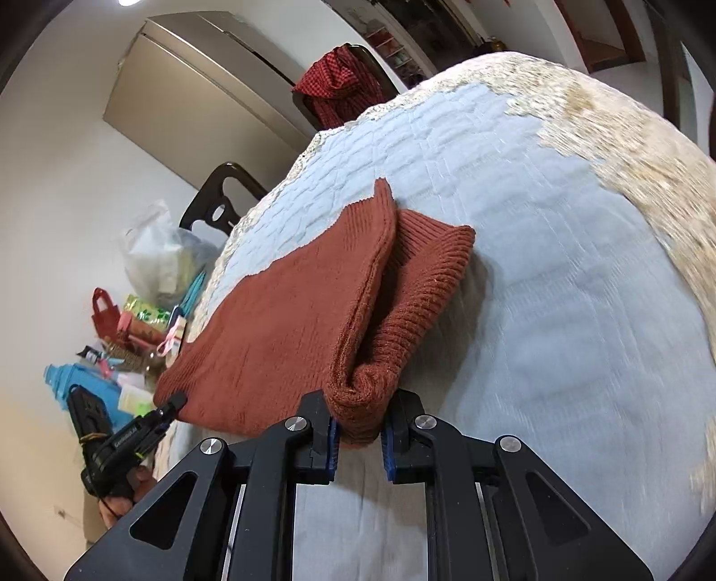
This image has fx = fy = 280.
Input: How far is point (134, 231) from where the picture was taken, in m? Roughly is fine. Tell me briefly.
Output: Point (134, 231) appears at a camera distance of 0.72 meters.
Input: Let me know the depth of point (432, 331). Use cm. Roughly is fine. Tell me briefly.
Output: Measured from the camera, point (432, 331) is 14 centimeters away.
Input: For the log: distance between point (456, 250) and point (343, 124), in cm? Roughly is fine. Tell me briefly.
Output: From point (456, 250) to point (343, 124) it is 100 centimeters.
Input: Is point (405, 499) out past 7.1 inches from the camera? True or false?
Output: false
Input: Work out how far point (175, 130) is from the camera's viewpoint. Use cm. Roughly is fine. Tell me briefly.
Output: Relative to the camera, point (175, 130) sits at a depth of 91 centimeters.
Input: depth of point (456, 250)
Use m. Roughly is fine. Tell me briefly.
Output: Relative to the camera, point (456, 250) sits at a depth of 0.13 meters.
